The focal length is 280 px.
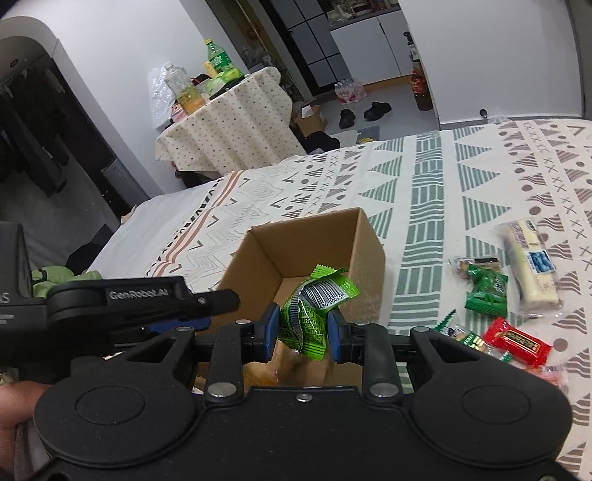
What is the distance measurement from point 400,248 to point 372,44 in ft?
8.197

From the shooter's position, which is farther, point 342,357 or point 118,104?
point 118,104

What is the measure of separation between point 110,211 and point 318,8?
3126 millimetres

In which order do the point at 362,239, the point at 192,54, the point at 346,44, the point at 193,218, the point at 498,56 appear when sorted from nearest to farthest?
the point at 362,239, the point at 193,218, the point at 498,56, the point at 192,54, the point at 346,44

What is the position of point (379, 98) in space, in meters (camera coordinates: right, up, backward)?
(0.657, 1.250, -2.092)

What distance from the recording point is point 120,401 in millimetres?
43

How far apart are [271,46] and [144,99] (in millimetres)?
1975

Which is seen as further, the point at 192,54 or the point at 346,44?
the point at 346,44

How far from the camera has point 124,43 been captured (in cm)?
119.3

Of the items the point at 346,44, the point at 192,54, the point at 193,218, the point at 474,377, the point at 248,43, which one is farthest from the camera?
the point at 248,43

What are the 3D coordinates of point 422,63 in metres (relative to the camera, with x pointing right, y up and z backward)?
(0.596, 0.902, -1.072)

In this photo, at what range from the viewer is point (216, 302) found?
0.159 m

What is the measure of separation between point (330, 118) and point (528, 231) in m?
2.246

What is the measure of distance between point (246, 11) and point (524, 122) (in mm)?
3370

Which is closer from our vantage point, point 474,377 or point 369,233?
point 474,377

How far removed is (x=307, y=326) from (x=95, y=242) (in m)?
2.845

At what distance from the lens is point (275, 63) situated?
271.7 centimetres

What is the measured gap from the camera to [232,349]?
3.00 inches

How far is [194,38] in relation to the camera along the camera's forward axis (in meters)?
1.308

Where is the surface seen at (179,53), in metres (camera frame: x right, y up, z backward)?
(-0.846, 1.294, -1.408)

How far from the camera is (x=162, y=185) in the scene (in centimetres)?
164.4

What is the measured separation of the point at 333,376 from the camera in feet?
0.539

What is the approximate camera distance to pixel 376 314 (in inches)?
10.35
